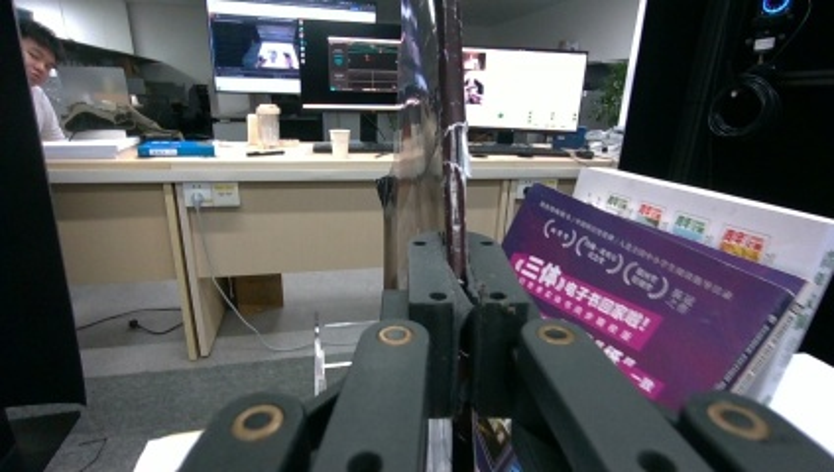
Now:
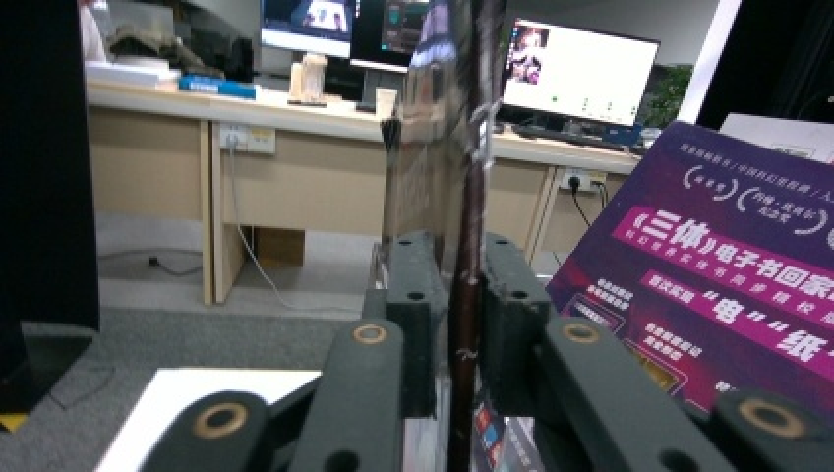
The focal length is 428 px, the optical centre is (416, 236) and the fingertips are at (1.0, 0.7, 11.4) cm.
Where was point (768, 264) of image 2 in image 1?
[593, 297]
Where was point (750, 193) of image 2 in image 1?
[582, 241]
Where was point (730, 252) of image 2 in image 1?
[573, 288]
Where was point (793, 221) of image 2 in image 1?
[606, 263]
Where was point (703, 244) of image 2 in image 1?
[557, 283]
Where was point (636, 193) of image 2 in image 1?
[515, 242]
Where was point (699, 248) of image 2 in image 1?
[555, 286]
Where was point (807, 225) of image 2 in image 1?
[613, 266]
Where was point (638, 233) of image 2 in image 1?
[518, 274]
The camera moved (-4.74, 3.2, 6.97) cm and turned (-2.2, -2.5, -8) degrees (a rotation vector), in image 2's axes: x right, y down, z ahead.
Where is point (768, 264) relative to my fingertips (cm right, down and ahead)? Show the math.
In image 1: (593, 297)
Lens distortion: small
Without the rotation = (593, 297) rotated by (2.2, 2.5, 8) degrees = (605, 307)
Parallax in x = 605 - 768 = -163 px
Pixels from centre = 605 - 416 = 189 px
Depth = (focal length * move right - pixels from centre * move ahead) / parallax = (428 * (-4.74) - 189 * 6.97) / (-163) = (-2028.72 - 1317.33) / (-163) = -3346.05 / (-163) = 20.5 cm
Right of the camera ≈ 17.0 cm
Down from the camera ≈ 1.4 cm
Offset = (right, down, depth) - fingertips = (17.0, 1.4, 20.5) - (1.0, 0.7, 11.4) = (16.0, 0.7, 9.1) cm
Between the fingers? no
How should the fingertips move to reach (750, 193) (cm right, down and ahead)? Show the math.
In image 1: (582, 241)
Lens distortion: small
Without the rotation = (582, 241) rotated by (2.2, 2.5, 8) degrees = (602, 249)
Parallax in x = 602 - 750 = -148 px
Pixels from centre = 602 - 416 = 186 px
Depth = (focal length * move right - pixels from centre * move ahead) / parallax = (428 * (-4.74) - 186 * 6.97) / (-148) = (-2028.72 - 1296.42) / (-148) = -3325.14 / (-148) = 22.5 cm
Right of the camera ≈ 17.8 cm
Down from the camera ≈ -2.3 cm
Offset = (right, down, depth) - fingertips = (17.8, -2.3, 22.5) - (1.0, 0.7, 11.4) = (16.8, -3.0, 11.1) cm
Between the fingers? no
